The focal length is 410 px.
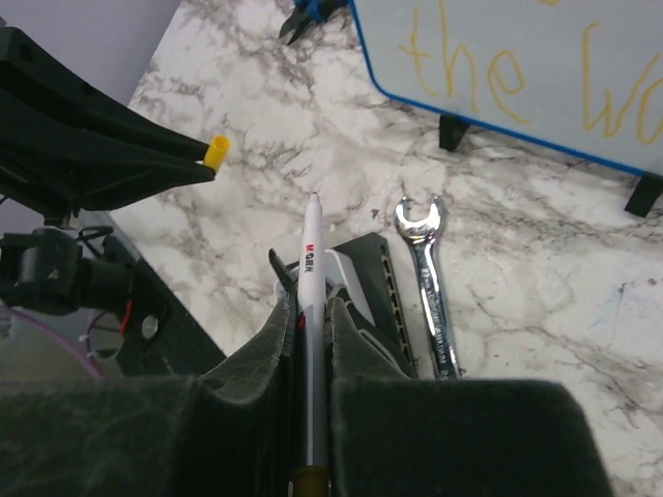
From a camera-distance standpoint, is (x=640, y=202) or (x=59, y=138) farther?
(x=640, y=202)

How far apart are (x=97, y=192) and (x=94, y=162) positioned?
3.7 centimetres

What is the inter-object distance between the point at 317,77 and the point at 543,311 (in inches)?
12.88

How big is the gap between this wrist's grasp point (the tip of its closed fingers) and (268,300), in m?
0.273

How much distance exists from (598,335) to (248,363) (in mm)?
260

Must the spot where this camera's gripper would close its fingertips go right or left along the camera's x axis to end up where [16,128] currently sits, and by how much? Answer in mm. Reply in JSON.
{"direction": "left", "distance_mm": 141}

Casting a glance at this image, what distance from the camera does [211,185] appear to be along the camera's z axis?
500 mm

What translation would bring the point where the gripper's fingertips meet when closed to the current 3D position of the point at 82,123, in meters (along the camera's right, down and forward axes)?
(-0.133, -0.090, 0.072)

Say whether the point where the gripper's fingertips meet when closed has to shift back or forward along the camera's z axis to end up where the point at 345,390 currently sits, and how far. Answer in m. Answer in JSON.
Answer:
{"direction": "back", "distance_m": 0.115}

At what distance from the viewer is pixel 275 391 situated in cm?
7.2

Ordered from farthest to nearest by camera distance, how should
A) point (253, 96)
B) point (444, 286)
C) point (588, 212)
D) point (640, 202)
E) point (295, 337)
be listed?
point (253, 96) > point (444, 286) > point (588, 212) > point (640, 202) > point (295, 337)

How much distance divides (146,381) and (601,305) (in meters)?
0.299

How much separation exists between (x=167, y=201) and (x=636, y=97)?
1.663 feet

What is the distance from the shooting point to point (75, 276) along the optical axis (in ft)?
1.478

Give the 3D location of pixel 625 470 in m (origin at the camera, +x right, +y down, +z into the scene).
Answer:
(0.174, 0.131, 0.240)

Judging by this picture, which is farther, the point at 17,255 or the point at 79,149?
the point at 17,255

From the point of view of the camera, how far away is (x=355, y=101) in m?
0.407

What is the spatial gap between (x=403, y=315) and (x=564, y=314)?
115 mm

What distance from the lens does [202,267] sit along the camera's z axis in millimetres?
478

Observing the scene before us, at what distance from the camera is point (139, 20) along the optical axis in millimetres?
648

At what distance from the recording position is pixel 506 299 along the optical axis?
0.966ft

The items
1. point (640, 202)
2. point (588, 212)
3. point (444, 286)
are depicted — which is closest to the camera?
point (640, 202)

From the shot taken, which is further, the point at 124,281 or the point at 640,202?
the point at 124,281

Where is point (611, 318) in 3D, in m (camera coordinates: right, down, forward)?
(0.178, 0.043, 0.259)

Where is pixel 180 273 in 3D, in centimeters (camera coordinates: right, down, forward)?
(-18.9, 2.7, 49.7)

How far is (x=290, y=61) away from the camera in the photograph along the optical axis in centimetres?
47.0

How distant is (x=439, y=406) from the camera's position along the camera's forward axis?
32 millimetres
